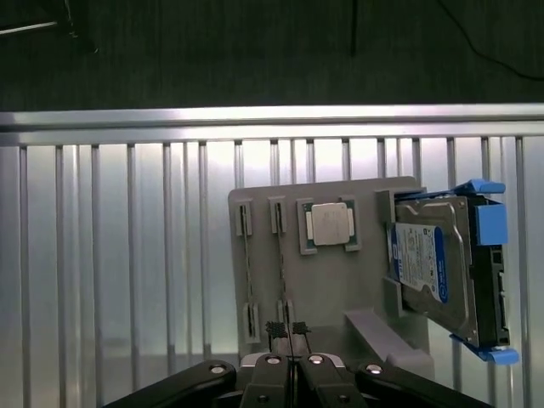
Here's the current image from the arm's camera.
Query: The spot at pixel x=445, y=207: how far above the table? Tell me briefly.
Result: Its height is 0.134 m.
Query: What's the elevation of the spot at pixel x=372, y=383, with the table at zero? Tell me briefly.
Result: It's 0.276 m up.
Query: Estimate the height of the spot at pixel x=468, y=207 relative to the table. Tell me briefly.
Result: It's 0.157 m up.
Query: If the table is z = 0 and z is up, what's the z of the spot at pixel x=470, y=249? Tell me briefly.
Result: Its height is 0.157 m.
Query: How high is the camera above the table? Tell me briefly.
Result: It's 0.373 m up.
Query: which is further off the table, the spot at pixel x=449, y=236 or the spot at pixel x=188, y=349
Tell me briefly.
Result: The spot at pixel x=449, y=236 is higher.
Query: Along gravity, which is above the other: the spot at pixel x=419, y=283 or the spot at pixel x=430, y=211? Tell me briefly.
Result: The spot at pixel x=430, y=211 is higher.
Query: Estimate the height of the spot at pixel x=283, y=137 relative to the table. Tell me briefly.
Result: Its height is 0.000 m.
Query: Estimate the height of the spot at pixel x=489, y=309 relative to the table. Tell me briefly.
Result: Its height is 0.156 m.
